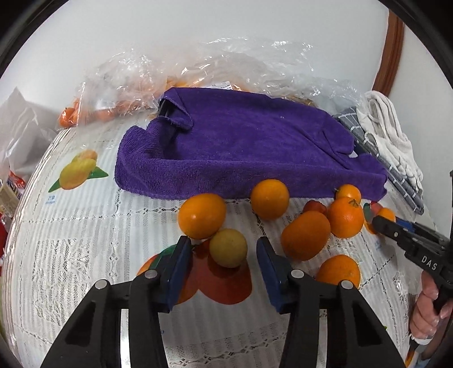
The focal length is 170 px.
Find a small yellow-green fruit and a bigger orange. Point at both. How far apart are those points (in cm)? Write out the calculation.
Small yellow-green fruit: pixel (228, 248), depth ≈ 10.7 cm
Bigger orange: pixel (202, 215), depth ≈ 11.2 cm
Gap across the image ≈ 2.7 cm
Depth gap = 11.2 - 10.7 = 0.5 cm
Distance = √(gap across the image² + depth gap²) = √(2.7² + 0.5²) = 2.7 cm
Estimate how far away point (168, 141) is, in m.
0.178
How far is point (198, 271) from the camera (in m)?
0.114
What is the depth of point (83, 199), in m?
0.132
